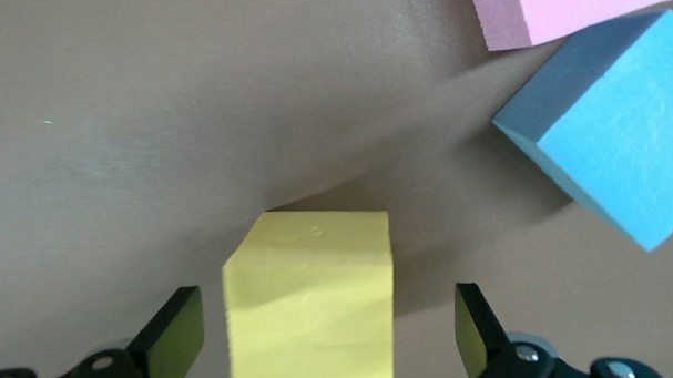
**Question:** sideways move needed to align with the yellow cube?
**Answer:** Left: 0.7 cm.

**Question:** How much space is there between your fingertips and the blue block?
**Answer:** Approx. 11.9 cm.

**Question:** Point the gripper at the yellow cube: going by the camera picture, up or down?
**Answer:** Up.

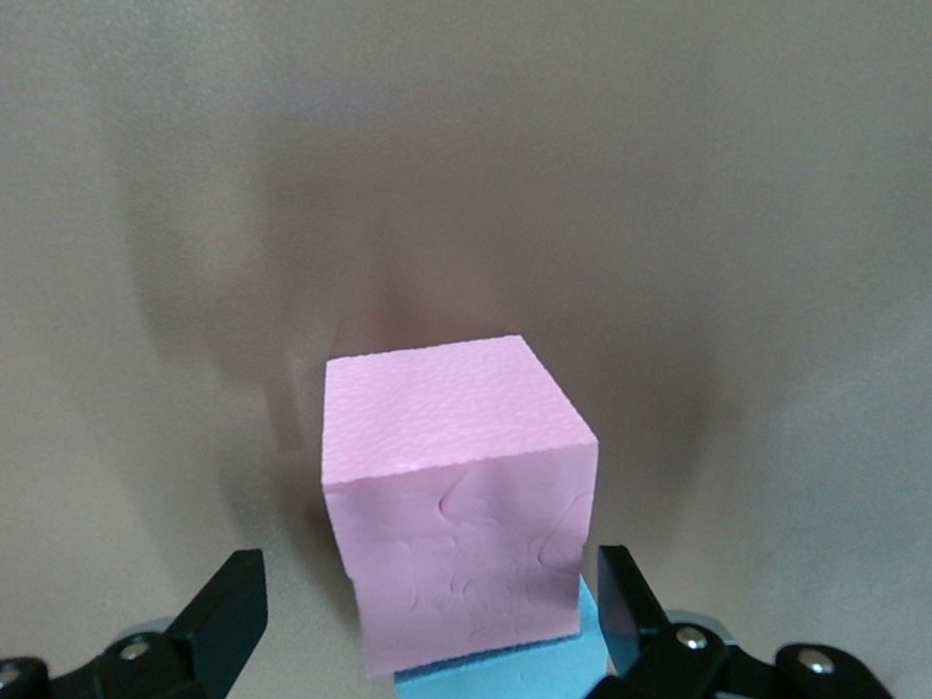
**Question:** sideways move needed to align with the pink block at [460, 457]?
**Answer:** Right: 0.9 cm.

**Question:** How much space is there between your fingertips and the light blue block at [561, 669]?
**Answer:** Approx. 4.6 cm.

**Question:** Point the gripper at the pink block at [460, 457]: going by the camera picture, up or down?
**Answer:** Up.

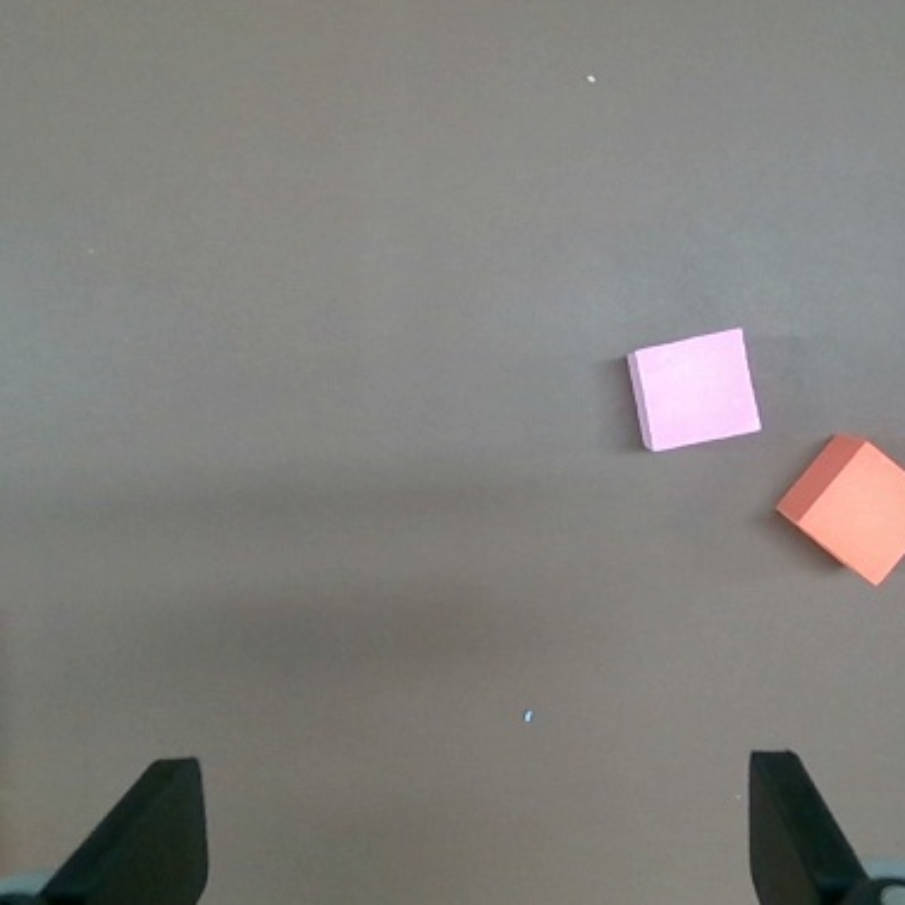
**Question:** sideways move needed to align with the orange block at [853, 500]?
**Answer:** Right: 19.5 cm.

**Question:** How much space is there between your fingertips and the pink block at [693, 392]?
**Answer:** Approx. 39.0 cm.

